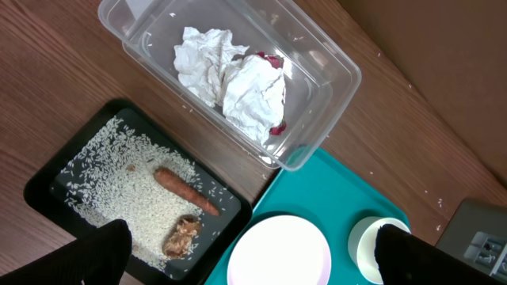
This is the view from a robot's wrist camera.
Camera distance of the bare teal tray near <321, 193>? 18.6 inches.
Camera distance of the carrot stick near <168, 179>? 15.1 inches.
Camera distance of the black tray near <46, 189>? 14.3 inches.
Is the bare teal tray near <321, 193> to the gripper's left or to its right? Right.
What's the sideways correction so the jaws line up with the black tray near <46, 189>? Left by 11.7 inches.
Which side of the fingers is the carrot stick near <168, 179> on, and how far over? Left by 5.1 inches.
